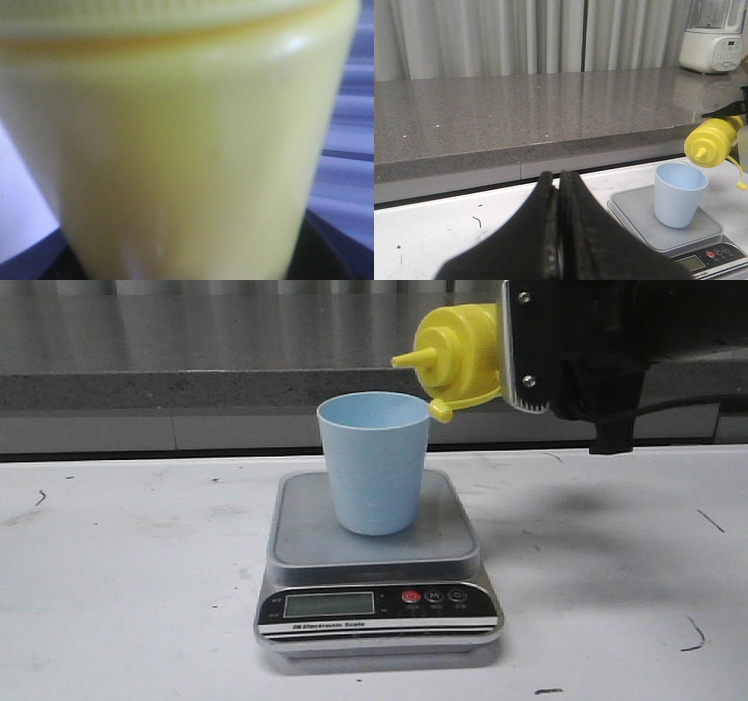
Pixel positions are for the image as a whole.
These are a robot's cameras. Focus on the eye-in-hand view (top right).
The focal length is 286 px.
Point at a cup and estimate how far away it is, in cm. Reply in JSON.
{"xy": [679, 194], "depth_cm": 41.9}
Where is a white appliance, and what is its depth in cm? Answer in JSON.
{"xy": [716, 40], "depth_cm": 114.2}
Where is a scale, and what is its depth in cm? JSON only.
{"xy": [666, 230], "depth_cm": 45.4}
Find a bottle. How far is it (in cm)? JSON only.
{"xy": [710, 141], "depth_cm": 44.0}
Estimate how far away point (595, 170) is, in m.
0.680
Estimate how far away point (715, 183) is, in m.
0.641
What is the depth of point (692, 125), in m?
0.710
